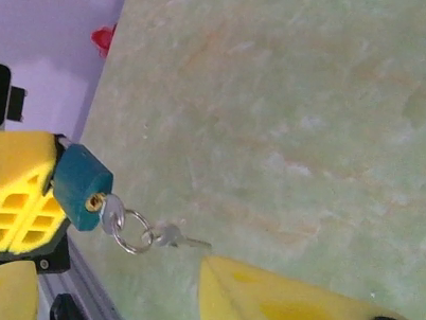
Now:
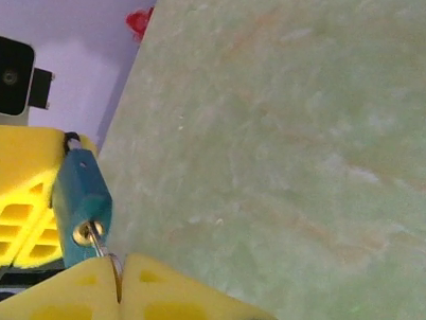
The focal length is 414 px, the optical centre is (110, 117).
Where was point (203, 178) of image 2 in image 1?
[167, 182]
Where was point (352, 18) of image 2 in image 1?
[285, 32]
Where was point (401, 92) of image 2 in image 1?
[325, 96]
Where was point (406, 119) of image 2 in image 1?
[330, 118]
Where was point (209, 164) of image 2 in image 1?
[171, 169]
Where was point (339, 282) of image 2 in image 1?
[283, 265]
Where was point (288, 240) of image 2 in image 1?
[241, 232]
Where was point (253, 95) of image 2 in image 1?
[207, 104]
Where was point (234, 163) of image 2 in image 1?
[193, 167]
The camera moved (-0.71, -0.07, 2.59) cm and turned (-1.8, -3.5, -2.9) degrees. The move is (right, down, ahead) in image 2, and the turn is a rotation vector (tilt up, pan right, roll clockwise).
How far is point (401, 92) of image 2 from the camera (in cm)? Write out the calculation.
In image 1: (325, 96)
Lens distortion: too large to triangulate
Depth ≈ 22.1 cm
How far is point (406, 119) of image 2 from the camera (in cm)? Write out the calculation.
In image 1: (330, 118)
Lens distortion: too large to triangulate
Depth ≈ 21.4 cm
